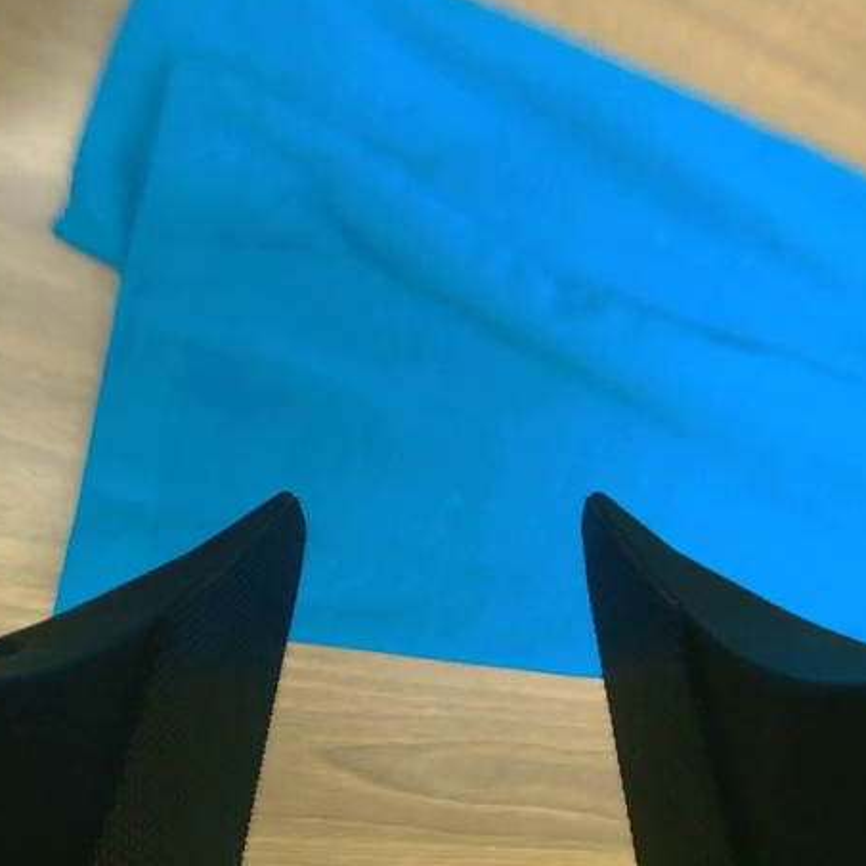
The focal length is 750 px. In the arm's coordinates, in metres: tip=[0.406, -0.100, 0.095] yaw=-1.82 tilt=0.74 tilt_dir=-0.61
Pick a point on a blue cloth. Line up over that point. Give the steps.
Blue cloth: at (461, 278)
Going straight down, the gripper lands at: (368, 421)
Gap right in the picture ~ 0.030 m
Gap up in the picture ~ 0.042 m
Picture right, in the arm's axes = (cos(yaw), sin(yaw)) = (cos(-1.82), sin(-1.82)) = (-0.247, -0.969)
Picture up, in the arm's axes = (-sin(yaw), cos(yaw)) = (0.969, -0.247)
Move = gap right * picture right + gap up * picture up = 0.030 * (-0.247, -0.969) + 0.042 * (0.969, -0.247) = (0.033, -0.039) m
Goal = tip + move = (0.406, -0.100) + (0.033, -0.039) = (0.439, -0.139) m
Length of the move = sqrt(0.033**2 + (-0.039)**2) = 0.051 m
Already lined up (within 0.02 m)? 0.051 >= 0.02, so no
